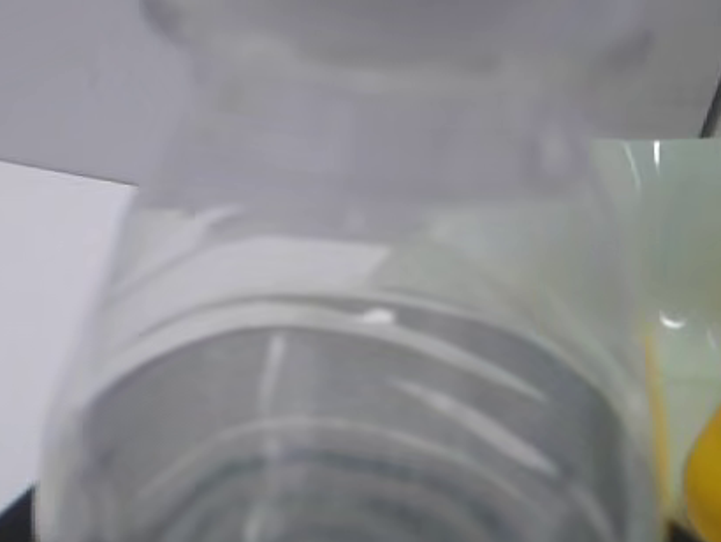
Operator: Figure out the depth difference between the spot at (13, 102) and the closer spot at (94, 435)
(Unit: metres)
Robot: around 0.12 metres
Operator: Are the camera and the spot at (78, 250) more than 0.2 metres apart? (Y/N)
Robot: Y
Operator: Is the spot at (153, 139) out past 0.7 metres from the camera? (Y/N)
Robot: N
